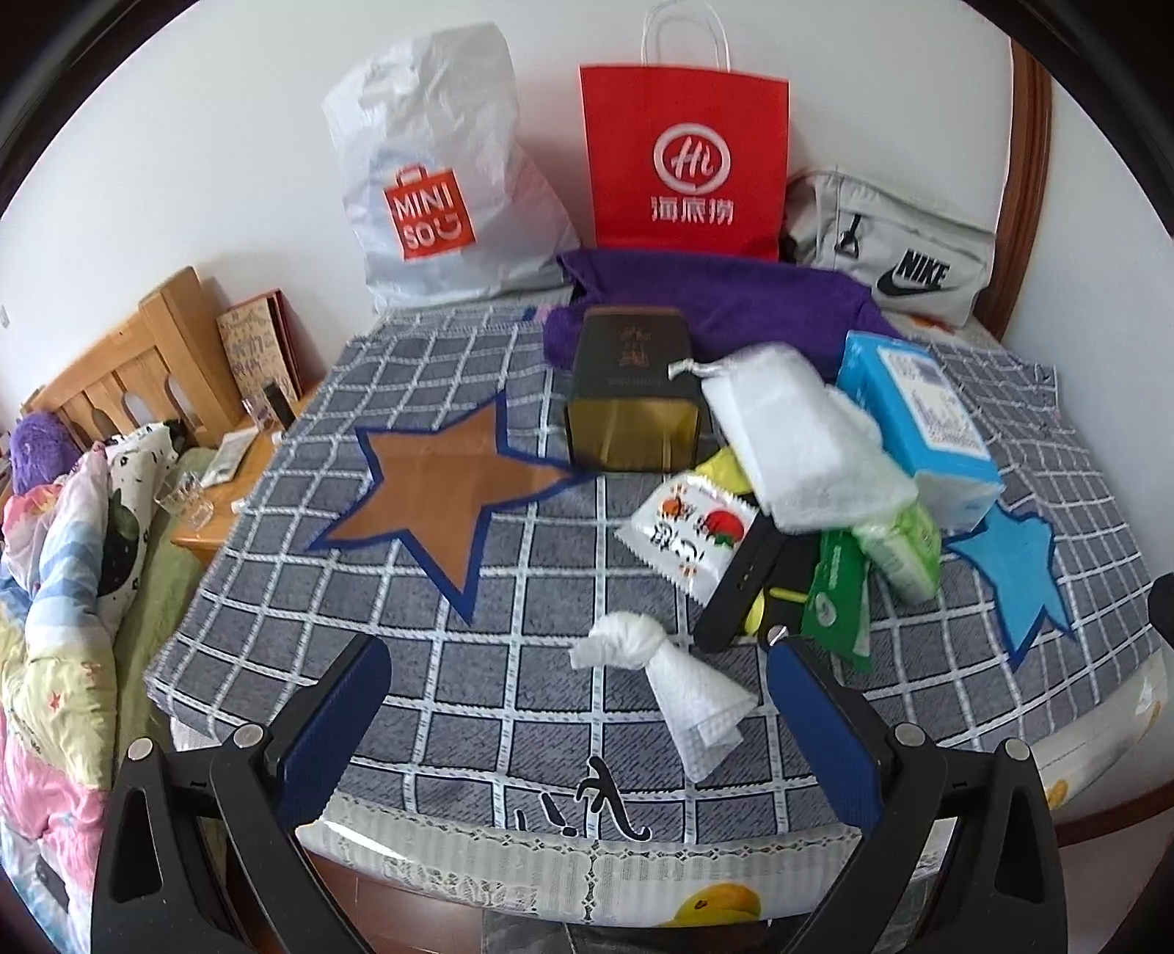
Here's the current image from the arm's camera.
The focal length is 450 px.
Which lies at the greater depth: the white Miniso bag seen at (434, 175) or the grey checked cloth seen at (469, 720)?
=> white Miniso bag
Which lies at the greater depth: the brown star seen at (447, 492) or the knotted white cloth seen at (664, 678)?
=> brown star
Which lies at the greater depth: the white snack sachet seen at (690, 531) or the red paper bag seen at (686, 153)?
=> red paper bag
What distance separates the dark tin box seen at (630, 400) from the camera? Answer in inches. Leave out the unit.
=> 9.8
